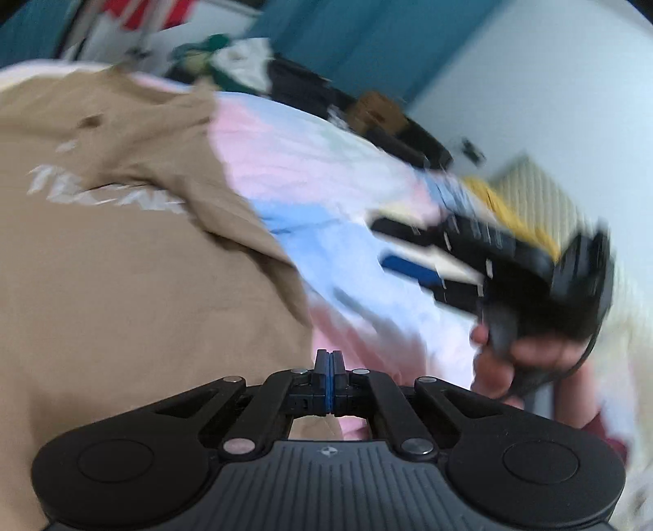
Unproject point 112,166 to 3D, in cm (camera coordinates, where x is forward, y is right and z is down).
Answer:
(25.8, -23.8, -12.8)

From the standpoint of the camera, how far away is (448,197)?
110.1 cm

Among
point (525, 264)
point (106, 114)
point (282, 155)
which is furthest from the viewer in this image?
point (282, 155)

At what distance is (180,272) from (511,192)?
1667 mm

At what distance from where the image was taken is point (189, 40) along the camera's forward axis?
3.690 ft

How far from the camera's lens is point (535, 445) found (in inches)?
1.94

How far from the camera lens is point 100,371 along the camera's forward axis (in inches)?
6.07

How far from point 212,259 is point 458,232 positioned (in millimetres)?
207

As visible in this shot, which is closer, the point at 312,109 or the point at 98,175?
the point at 98,175

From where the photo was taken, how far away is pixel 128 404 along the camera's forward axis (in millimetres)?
153

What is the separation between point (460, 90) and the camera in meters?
1.67

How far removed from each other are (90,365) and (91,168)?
22.4cm

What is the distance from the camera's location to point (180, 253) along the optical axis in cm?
25.1

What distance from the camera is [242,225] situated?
27.5 centimetres

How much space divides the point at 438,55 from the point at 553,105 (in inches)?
36.13

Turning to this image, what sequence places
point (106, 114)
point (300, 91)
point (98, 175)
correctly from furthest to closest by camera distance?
point (300, 91) → point (106, 114) → point (98, 175)

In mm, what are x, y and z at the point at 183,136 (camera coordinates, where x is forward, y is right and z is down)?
(350, -198, -199)

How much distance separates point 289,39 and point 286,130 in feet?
4.26

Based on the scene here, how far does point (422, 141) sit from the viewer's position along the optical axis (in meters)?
1.75

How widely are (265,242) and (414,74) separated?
7.172 ft

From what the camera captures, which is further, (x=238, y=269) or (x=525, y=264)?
(x=238, y=269)

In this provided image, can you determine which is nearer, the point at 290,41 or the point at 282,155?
the point at 282,155

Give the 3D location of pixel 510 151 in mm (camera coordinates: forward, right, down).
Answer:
(1449, 1054, -763)
